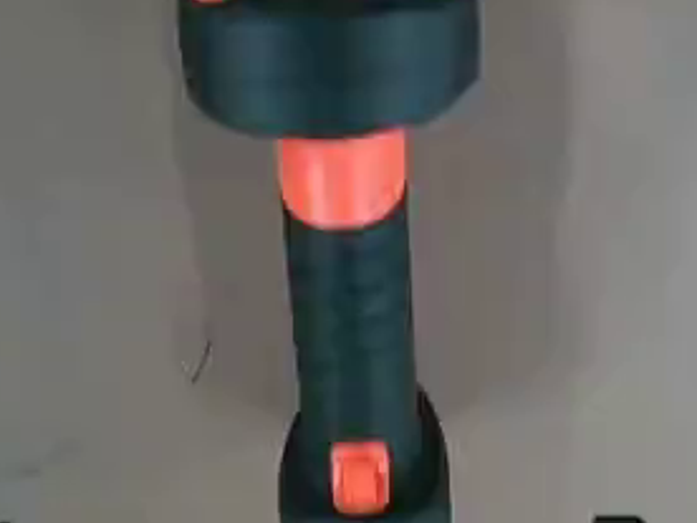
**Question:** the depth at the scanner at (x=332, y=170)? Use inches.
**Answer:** 9

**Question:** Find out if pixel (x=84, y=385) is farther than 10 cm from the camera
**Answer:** yes

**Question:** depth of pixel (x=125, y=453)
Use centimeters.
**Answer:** 33

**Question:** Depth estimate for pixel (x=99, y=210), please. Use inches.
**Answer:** 12

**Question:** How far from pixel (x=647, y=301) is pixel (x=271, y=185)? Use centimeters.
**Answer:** 12

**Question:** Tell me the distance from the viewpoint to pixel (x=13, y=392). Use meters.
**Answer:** 0.33

